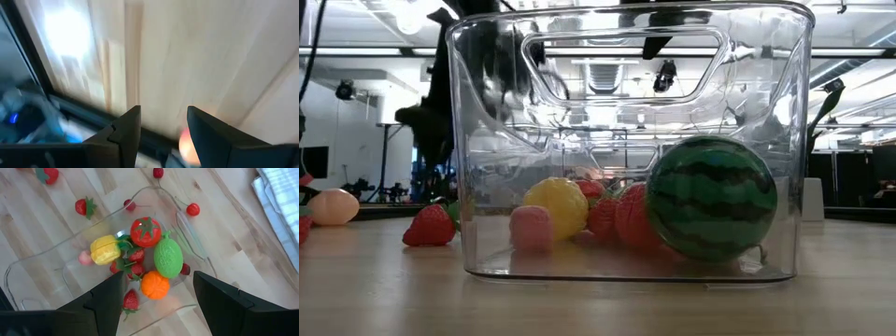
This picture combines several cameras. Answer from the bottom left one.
Horizontal and vertical move so the jaws point at the cherry seen at (192, 209)?
Answer:
right 71 millimetres, then up 30 millimetres
How far is the lime-green fruit seen at (168, 258) from my fingertips?
Answer:
146 millimetres
Tell me how far the end effector's fingertips are from the red tomato seen at (145, 232).
Answer:
149 millimetres
What is the depth gap between the gripper fingertips and the yellow pepper seen at (106, 249), along the approach direction only?
Answer:
150 millimetres
Compared with the jaws, is the yellow pepper seen at (106, 249) on the left or the right?
Answer:
left
what's the forward distance to the cherry seen at (192, 209) from the fingertips along the tool axis
Answer:
195 millimetres
